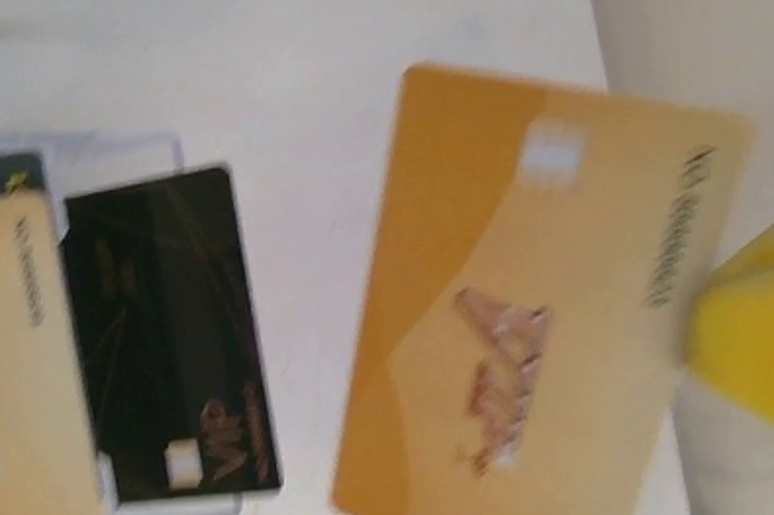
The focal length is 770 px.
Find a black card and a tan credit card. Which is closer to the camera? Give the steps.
Black card: pixel (149, 249), depth ≈ 20.1 cm
Tan credit card: pixel (551, 226), depth ≈ 12.4 cm
Compare the depths: 12.4 < 20.1
Answer: tan credit card
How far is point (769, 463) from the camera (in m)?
0.64
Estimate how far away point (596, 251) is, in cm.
12.2
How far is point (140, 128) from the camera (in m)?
0.27
